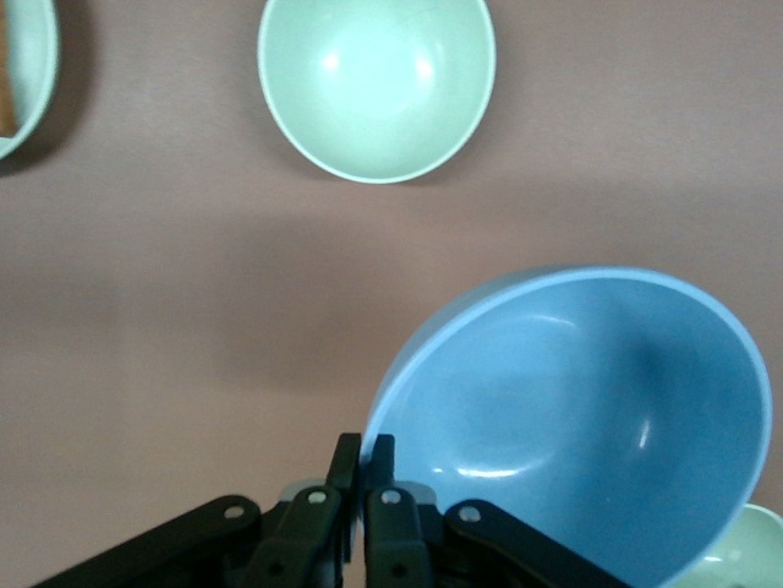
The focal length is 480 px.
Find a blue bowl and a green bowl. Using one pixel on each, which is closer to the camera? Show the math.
Blue bowl: pixel (593, 401), depth ≈ 18.7 cm
Green bowl: pixel (376, 86), depth ≈ 31.7 cm
Comparison: 18.7 < 31.7
Closer to the camera: blue bowl
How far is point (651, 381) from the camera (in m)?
0.175
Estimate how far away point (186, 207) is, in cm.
34.6
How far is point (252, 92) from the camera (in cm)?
32.4
